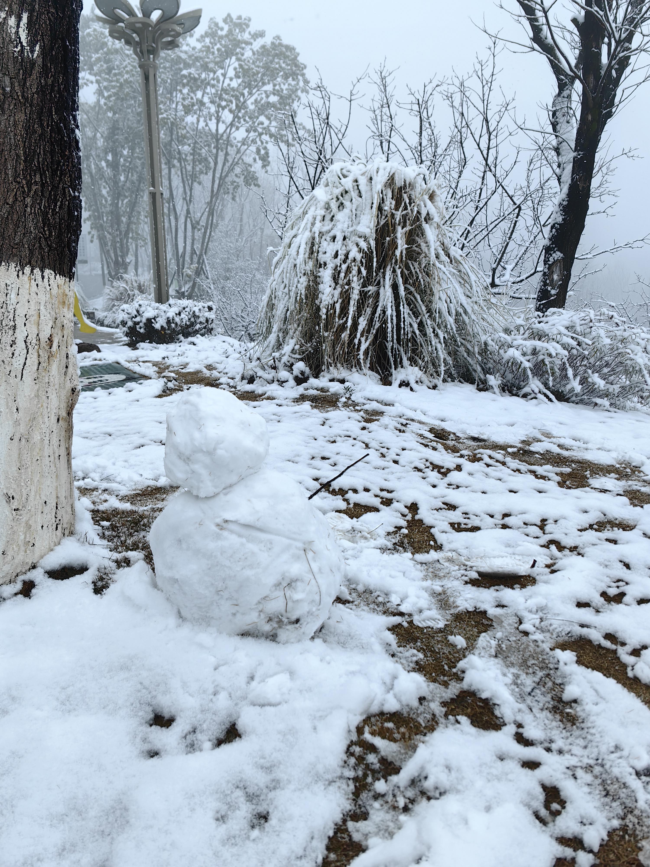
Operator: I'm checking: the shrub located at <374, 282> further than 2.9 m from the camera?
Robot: Yes.
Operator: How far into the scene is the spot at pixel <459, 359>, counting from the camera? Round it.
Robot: 4.7 m.
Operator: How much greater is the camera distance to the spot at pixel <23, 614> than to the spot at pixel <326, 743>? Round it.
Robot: 0.3 m.
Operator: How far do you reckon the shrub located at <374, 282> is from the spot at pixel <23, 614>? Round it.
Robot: 3.3 m.
